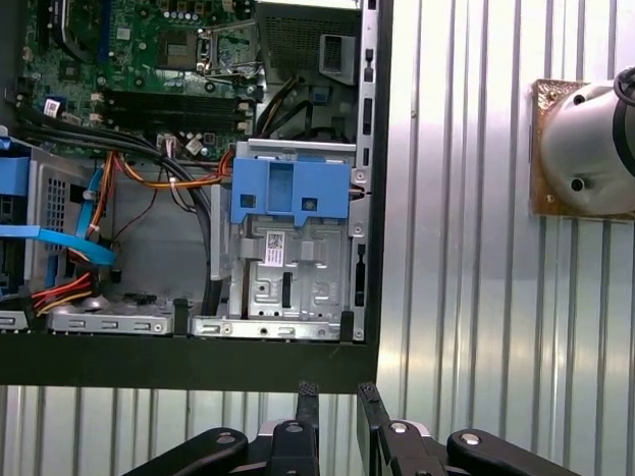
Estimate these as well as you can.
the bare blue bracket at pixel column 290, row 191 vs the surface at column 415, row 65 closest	the bare blue bracket at pixel column 290, row 191
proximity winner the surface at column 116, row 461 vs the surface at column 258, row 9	the surface at column 258, row 9
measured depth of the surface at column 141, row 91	16.7 in
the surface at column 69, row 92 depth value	16.5 in
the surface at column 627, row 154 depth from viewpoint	14.6 in
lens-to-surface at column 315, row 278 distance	11.4 in
